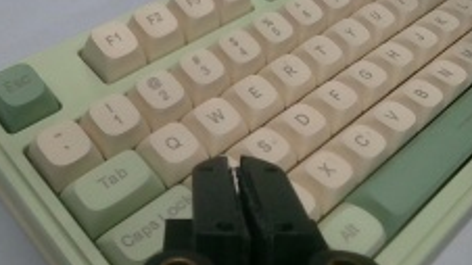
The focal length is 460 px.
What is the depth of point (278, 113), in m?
0.165
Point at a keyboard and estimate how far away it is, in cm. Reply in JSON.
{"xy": [366, 59], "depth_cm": 18.0}
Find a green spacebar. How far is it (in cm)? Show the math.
Pixel: (402, 184)
Edge pixels: (433, 123), (467, 157)
Size in pixels = √((467 - 433)² + (157 - 123)²) = 48 px
Physical size ≈ 1.6 cm
Distance = focal length · physical size / size in pixels = 460 · 1.6 / 48 = 15.3 cm
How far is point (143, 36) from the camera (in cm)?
16.8
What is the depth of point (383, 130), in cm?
15.9
